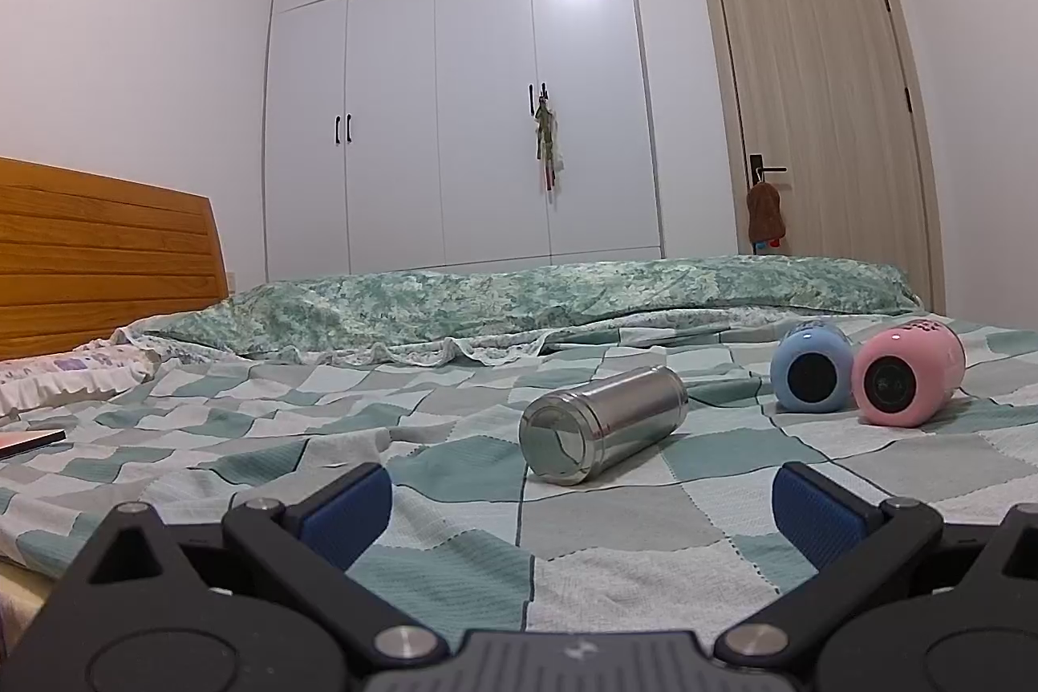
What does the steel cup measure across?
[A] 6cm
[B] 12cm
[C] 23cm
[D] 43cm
A
